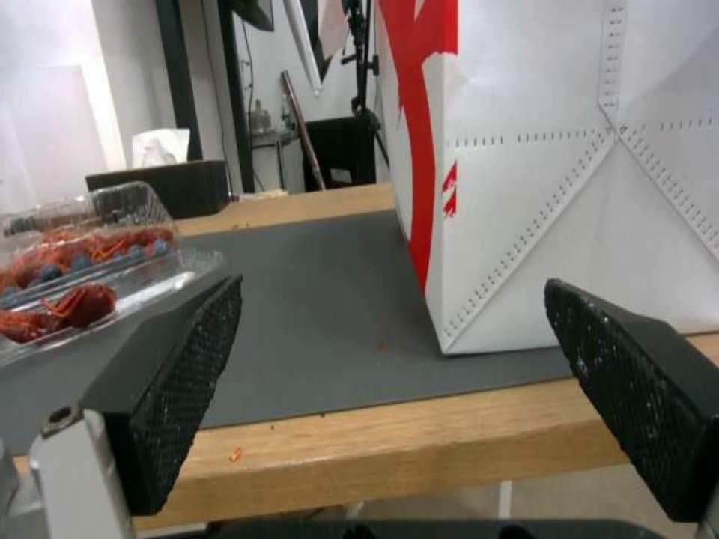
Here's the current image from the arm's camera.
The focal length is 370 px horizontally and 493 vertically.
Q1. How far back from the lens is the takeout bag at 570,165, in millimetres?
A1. 192 mm

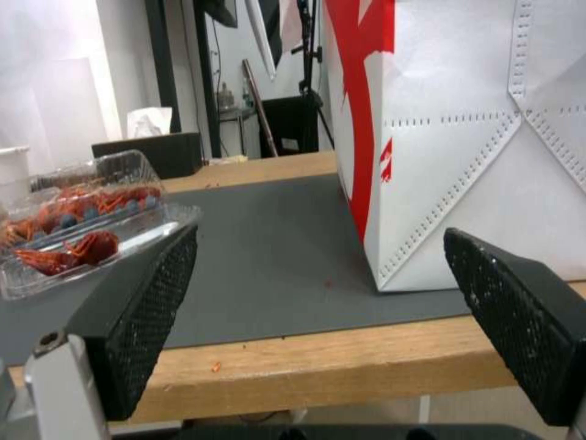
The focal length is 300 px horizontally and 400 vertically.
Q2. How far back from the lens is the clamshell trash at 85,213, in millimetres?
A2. 418 mm

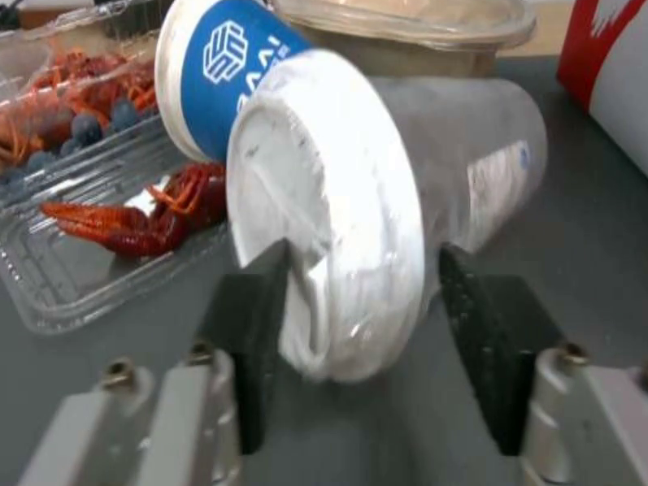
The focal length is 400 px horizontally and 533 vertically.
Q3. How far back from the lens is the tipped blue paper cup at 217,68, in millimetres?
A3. 218 mm

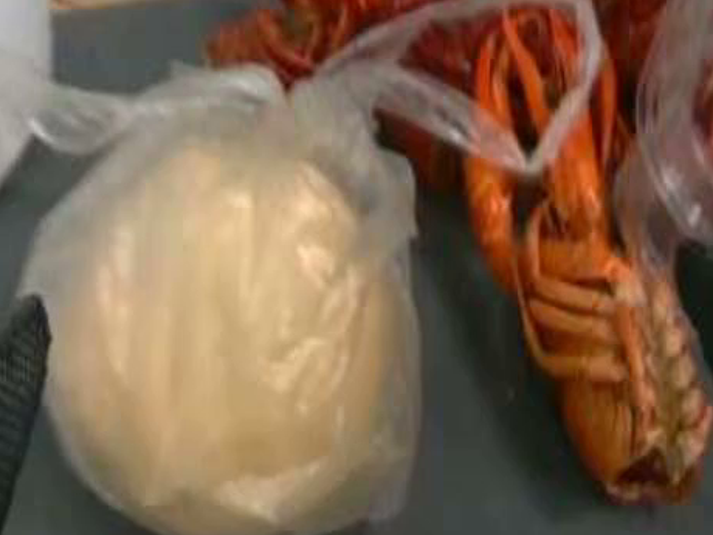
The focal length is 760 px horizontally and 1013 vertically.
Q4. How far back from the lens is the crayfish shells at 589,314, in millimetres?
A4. 170 mm

